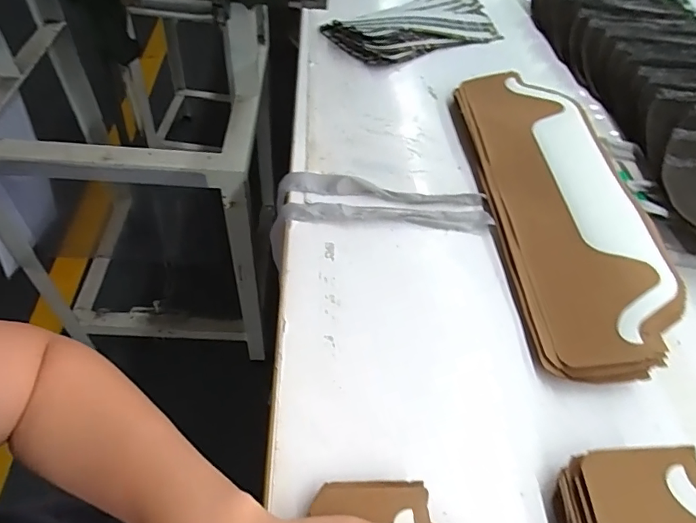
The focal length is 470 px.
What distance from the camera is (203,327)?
103.2 centimetres

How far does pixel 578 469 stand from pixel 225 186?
562mm

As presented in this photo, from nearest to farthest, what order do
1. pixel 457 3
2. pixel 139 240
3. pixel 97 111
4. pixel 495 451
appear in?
1. pixel 495 451
2. pixel 457 3
3. pixel 97 111
4. pixel 139 240

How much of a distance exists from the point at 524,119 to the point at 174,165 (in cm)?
48.0

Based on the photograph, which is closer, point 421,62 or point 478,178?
point 478,178

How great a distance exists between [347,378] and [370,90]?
16.94 inches

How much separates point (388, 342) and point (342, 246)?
0.357 ft

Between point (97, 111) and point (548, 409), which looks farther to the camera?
point (97, 111)

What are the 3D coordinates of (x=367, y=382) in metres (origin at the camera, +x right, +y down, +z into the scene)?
(0.016, 0.100, 0.387)

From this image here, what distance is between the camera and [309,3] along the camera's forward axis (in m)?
0.61

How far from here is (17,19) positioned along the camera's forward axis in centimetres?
79.7

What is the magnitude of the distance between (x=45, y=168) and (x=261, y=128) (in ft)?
1.72

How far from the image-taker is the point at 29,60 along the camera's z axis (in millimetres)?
781

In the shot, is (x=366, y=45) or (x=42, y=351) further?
(x=366, y=45)

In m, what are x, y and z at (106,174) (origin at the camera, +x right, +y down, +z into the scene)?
(-0.348, -0.126, 0.672)

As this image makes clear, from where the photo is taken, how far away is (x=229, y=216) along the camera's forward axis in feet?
2.48

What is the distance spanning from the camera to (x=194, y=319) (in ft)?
3.39

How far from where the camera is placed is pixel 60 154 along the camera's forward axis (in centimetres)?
64.9

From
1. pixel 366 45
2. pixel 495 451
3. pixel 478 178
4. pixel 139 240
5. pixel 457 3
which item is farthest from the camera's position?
pixel 139 240

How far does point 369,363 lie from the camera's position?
398mm

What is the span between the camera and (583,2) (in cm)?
74.2

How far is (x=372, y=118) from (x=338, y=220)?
0.660 ft

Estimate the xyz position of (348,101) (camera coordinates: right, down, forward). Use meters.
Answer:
(0.000, -0.215, 0.630)
